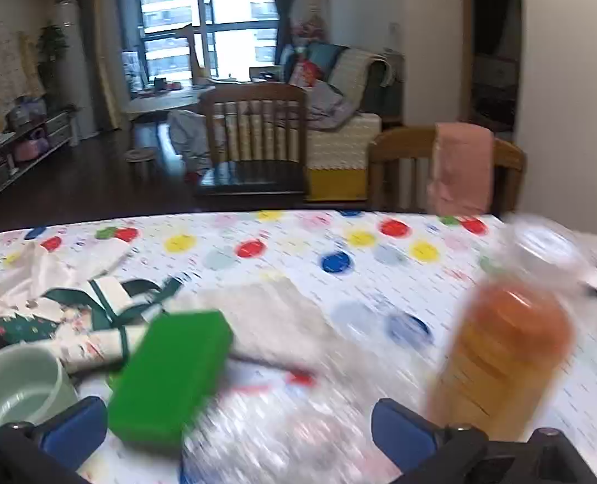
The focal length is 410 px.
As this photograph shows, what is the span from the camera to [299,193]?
1.48 meters

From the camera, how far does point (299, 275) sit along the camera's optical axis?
1.492 feet

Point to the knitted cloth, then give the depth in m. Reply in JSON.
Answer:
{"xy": [278, 316], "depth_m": 0.366}

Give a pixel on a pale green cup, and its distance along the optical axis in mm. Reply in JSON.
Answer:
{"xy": [13, 393], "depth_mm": 243}

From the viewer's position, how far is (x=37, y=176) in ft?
10.53

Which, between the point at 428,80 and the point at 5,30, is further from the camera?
the point at 5,30

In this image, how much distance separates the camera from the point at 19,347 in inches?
9.62

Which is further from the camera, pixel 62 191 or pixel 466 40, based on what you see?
pixel 62 191

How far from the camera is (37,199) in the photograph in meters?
2.70

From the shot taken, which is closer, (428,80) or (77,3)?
(428,80)

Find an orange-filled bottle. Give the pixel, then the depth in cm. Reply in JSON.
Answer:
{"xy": [510, 349], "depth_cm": 16.0}

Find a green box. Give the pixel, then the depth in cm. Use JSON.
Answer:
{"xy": [173, 371], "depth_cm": 25.8}

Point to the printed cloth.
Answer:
(85, 316)

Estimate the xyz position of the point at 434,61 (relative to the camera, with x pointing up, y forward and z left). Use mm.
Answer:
(892, 1803, -678)

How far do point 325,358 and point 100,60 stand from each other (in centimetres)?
483.9

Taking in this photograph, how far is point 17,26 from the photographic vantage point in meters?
3.01

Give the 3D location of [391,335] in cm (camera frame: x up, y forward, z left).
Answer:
(-8.5, 37.1, -8.8)

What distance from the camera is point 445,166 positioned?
97.9 cm

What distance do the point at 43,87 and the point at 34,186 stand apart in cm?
131.2

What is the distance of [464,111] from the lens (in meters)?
1.92

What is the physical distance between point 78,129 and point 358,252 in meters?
4.58

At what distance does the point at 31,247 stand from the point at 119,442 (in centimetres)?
27.1
